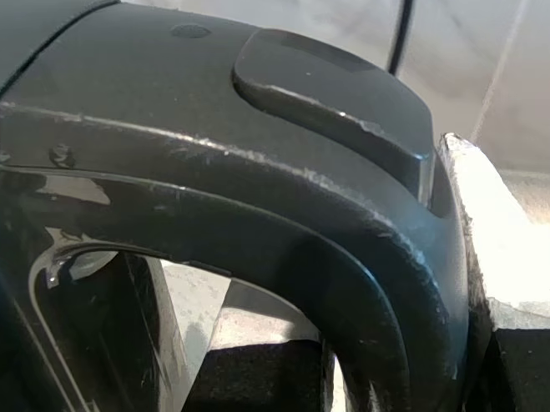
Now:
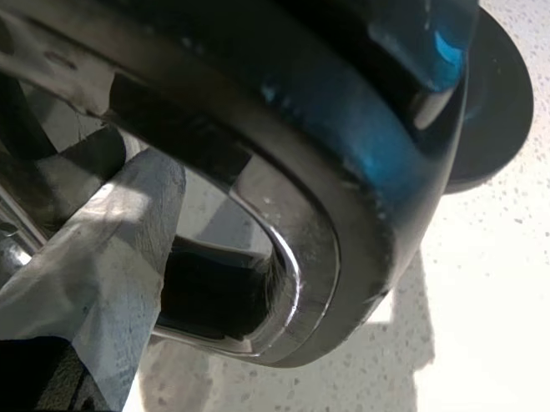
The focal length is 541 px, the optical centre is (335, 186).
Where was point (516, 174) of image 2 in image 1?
out of view
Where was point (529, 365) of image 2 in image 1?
out of view
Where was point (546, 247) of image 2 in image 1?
out of view
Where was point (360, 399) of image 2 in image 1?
out of view
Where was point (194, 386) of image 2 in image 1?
out of view
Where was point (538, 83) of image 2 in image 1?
out of view
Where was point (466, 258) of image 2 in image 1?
out of view
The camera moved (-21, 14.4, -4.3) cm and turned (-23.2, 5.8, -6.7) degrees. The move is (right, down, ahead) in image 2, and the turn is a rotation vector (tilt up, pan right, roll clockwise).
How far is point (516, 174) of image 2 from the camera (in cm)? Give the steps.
Match in image 1: out of view, so can't triangulate
Depth ≈ 31.7 cm
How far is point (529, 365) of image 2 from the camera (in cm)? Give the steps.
Match in image 1: out of view, so can't triangulate
Depth ≈ 27.4 cm
